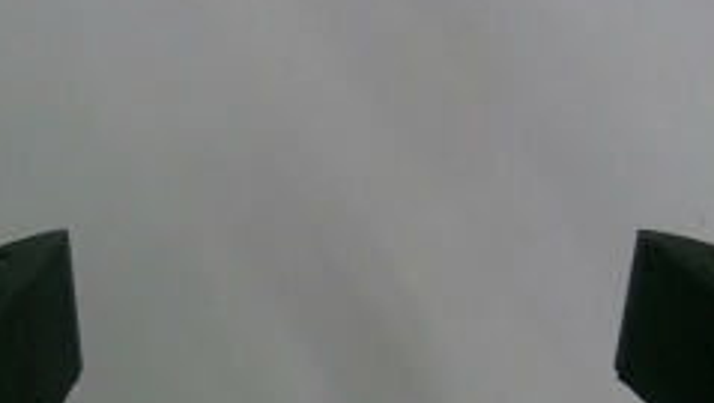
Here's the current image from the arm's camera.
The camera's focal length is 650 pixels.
**Question:** Depth reading at the point at (25,52)? Roughly is fine.
**Answer:** 18 cm

**Question:** For this image, is the point at (664,308) less than 20 cm away from the camera? True or false?
**Answer:** True

**Question:** Is the point at (706,314) nearer to the point the photo was taken from than the point at (601,177)? True or false?
**Answer:** True

**Question:** Distance of the point at (593,144) from the lens? Roughly is fine.
**Answer:** 20 cm

**Question:** What distance is the point at (267,174) from the camera at? Roughly is fine.
**Answer:** 19 cm

**Question:** how far the point at (664,308) from the point at (593,144)
Roughly is fine.
**Answer:** 11 cm

**Question:** The point at (115,332) is how far from the camera? Roughly is fine.
**Answer:** 18 cm

**Question:** Length of the straight line joining the point at (706,314) and the point at (601,177)? Roughly is fine.
**Answer:** 12 cm

